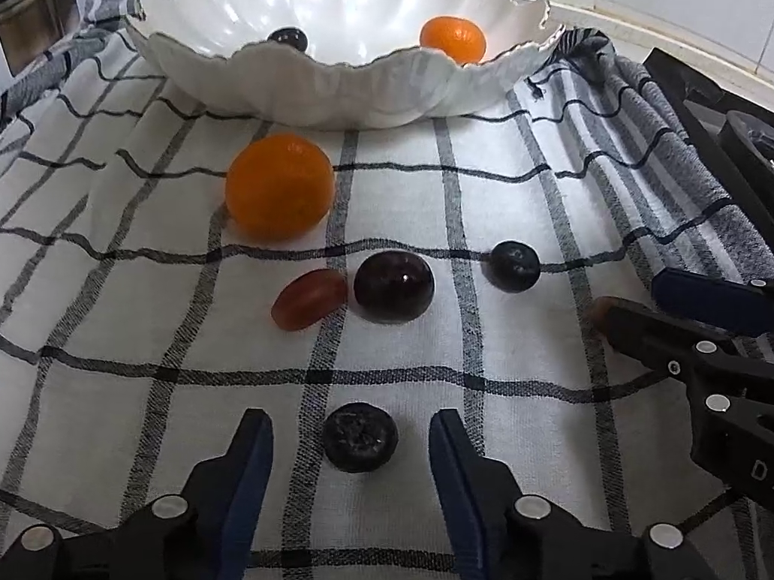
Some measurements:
> Give your best guess for how wide the dark blueberry is.
2.3 centimetres
> Tell me which of the dark round plum and the white scalloped bowl sits nearer to the lens.
The dark round plum
> length the red grape please
3.0 centimetres
> In this picture, how far from the camera is the dark blueberry?
13.3 centimetres
> Width of the red grape please.
1.7 centimetres
> From where the camera stands, is the smaller tangerine or the checked cloth closer?
The checked cloth
> narrower than 4 centimetres, the dark round plum? Return a boolean.
True
